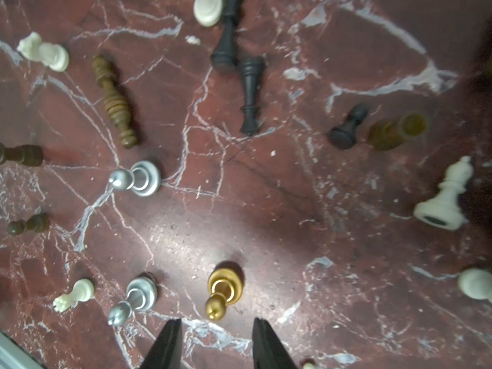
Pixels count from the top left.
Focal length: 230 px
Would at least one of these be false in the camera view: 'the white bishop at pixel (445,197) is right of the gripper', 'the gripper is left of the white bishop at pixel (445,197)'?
no
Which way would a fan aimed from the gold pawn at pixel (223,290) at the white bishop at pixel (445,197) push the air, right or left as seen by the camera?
right
